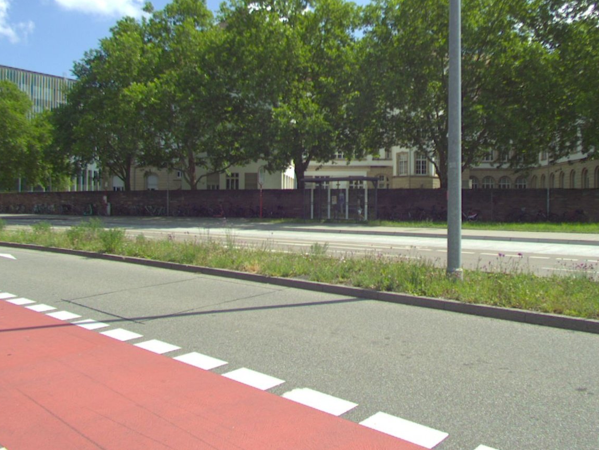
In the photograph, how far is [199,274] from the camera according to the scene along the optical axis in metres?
9.80

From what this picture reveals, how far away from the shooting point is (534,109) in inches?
1165

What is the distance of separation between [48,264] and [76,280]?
2763 mm

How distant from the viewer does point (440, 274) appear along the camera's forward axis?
24.2 feet

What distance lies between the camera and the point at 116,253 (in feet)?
41.1

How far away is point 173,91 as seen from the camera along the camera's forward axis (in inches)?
1402

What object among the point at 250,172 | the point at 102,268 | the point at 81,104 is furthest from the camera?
the point at 250,172

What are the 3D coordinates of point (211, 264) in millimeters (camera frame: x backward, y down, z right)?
(-9907, 698, -1652)

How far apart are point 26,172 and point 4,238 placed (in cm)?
5926

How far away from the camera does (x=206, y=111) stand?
34.7 metres

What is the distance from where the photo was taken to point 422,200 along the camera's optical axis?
36346 mm

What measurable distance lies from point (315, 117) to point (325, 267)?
972 inches

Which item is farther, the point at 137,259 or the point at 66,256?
the point at 66,256

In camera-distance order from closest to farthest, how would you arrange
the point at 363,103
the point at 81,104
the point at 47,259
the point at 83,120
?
the point at 47,259
the point at 363,103
the point at 83,120
the point at 81,104

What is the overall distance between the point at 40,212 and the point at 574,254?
168 ft

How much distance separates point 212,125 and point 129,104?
622cm

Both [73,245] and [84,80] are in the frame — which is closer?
[73,245]

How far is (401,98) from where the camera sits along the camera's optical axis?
29899 mm

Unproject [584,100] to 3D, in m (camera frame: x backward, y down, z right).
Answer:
(-32.06, -7.58, 17.99)

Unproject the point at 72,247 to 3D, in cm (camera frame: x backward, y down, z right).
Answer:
(-1421, 56, -606)

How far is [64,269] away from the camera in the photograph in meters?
11.0

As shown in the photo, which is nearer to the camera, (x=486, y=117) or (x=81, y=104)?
(x=486, y=117)

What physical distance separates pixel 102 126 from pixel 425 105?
2419 centimetres
